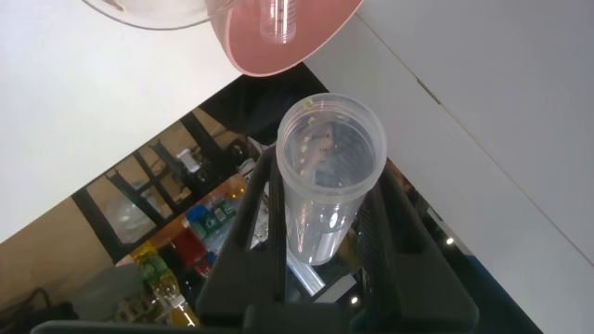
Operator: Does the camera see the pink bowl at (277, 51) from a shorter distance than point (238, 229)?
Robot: no
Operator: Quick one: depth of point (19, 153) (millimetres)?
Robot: 247 mm
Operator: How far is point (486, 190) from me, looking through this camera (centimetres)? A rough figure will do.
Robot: 44 cm
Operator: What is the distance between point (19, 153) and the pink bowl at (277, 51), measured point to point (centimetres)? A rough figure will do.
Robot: 23 cm
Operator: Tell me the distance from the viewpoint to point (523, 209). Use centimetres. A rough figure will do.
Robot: 39 cm
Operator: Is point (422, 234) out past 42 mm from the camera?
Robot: yes
